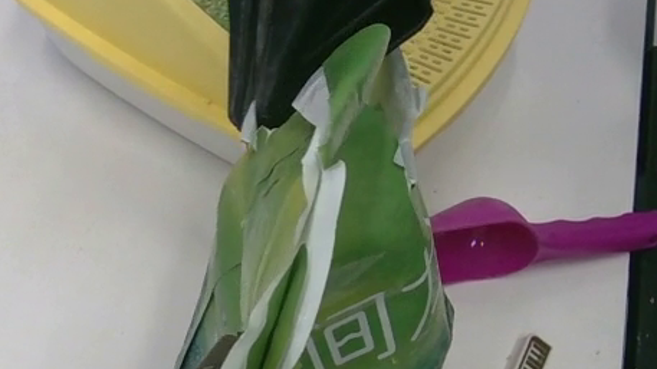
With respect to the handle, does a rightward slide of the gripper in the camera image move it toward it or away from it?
toward it
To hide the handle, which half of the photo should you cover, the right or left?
right
